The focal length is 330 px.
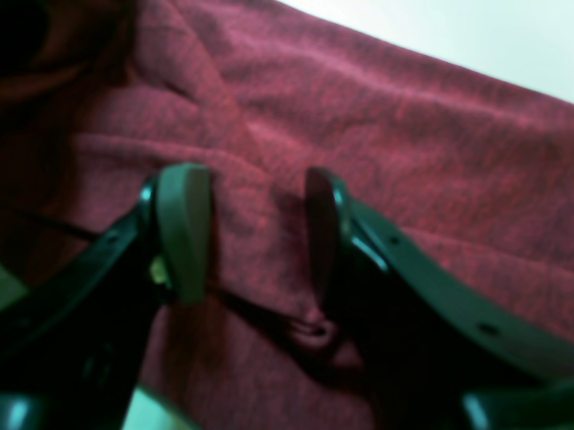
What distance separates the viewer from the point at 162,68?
0.13 metres

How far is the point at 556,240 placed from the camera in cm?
11.0

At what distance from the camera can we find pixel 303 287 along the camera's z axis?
10.7 cm

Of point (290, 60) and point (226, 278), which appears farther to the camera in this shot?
point (290, 60)

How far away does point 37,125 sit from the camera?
0.447 ft

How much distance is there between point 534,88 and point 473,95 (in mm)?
22

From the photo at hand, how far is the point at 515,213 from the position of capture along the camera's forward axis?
118 millimetres

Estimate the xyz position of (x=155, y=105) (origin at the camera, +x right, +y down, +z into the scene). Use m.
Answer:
(-0.055, -0.045, 0.131)

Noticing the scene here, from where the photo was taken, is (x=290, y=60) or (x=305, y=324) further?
(x=290, y=60)

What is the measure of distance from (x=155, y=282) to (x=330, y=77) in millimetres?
105

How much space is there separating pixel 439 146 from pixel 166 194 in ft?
0.32

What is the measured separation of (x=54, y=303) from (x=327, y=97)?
11.6 cm

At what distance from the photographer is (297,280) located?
10.8cm

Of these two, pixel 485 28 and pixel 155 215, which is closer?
pixel 155 215

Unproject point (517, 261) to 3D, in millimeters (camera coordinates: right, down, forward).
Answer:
(67, 14, 103)

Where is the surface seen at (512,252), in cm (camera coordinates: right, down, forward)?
(7.0, 1.2, 10.9)

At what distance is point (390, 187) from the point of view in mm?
122

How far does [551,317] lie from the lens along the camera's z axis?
0.312 feet

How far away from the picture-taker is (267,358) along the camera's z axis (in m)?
0.10

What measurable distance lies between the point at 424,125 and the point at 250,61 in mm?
75

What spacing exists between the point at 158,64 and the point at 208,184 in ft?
0.22
